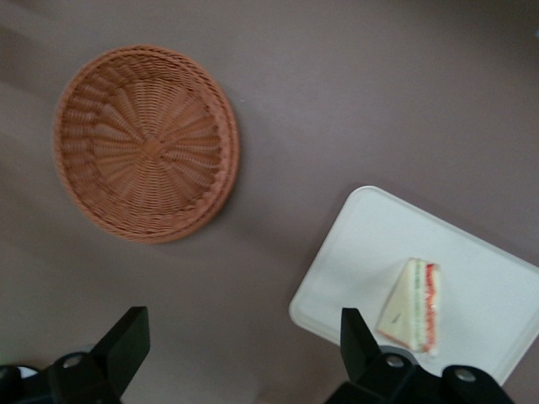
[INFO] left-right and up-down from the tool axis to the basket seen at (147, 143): Left 0.19 metres and up 0.09 metres.
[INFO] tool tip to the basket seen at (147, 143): 0.44 metres.
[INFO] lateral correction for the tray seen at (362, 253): Right.
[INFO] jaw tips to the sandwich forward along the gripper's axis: 0.32 metres.
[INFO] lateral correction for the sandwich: Right 0.24 metres.
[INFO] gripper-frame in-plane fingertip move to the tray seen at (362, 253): Right 0.16 metres and down 0.09 metres.
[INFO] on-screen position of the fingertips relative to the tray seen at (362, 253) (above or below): Below.
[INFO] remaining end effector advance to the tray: 0.36 metres.
